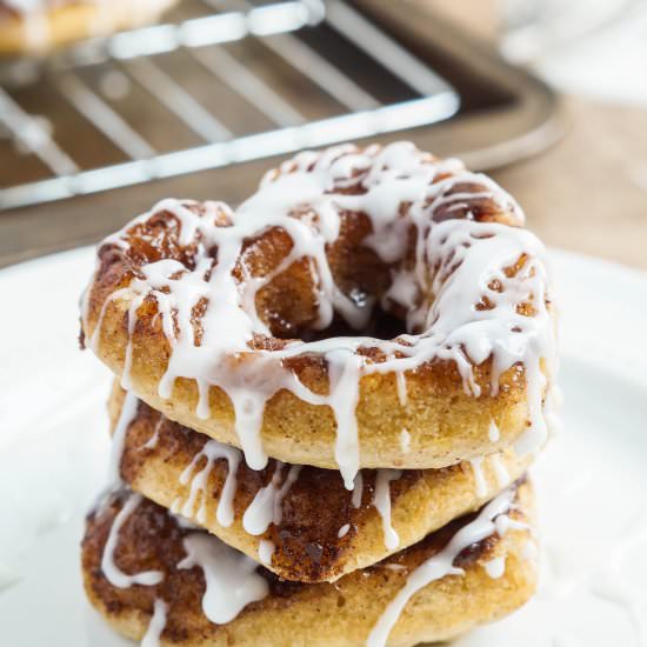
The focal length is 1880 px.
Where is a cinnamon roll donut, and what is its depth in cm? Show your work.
Position in the image: (333, 315)
Edge pixels: (86, 305), (552, 322)
Size in pixels = √((552 − 86)² + (322 − 305)²) = 466 px
True size ≈ 9.0 cm
Depth = focal length × true size / size in pixels = 1880 × 9.0 / 466 = 36.3 cm
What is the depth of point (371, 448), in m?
0.346
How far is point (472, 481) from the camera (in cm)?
37.4
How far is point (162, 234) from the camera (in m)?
0.382
